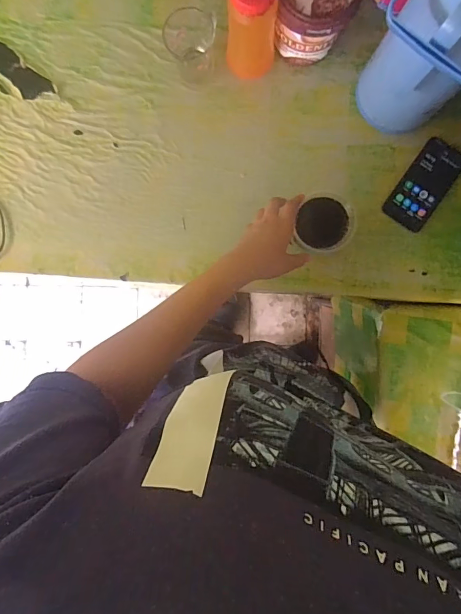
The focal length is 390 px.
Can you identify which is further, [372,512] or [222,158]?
[222,158]

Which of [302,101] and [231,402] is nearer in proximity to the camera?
[231,402]

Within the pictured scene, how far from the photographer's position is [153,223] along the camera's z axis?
0.673 metres

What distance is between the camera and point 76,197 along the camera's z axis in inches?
26.58

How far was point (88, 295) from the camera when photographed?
4.797ft

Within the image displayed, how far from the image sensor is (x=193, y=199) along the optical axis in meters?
0.669

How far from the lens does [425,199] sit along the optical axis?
0.650 m

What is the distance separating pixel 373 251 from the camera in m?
0.661

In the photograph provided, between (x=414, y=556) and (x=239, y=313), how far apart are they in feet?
4.101

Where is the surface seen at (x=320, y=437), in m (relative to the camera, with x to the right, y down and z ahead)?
(0.053, 0.076, 0.239)

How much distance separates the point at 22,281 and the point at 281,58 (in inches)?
48.56

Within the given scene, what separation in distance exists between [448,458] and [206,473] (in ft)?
2.104

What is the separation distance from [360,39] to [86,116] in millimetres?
488

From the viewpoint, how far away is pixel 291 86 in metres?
0.654

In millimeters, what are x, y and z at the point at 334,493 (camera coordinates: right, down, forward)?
(52, 93, 206)

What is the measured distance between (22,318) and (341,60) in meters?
1.353

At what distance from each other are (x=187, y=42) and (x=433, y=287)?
1.900 feet

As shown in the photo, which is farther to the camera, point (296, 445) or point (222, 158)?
point (222, 158)

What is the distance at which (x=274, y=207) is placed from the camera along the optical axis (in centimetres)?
50.7

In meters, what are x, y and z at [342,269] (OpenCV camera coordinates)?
(0.187, -0.066, 0.655)

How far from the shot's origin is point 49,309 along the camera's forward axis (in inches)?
57.70
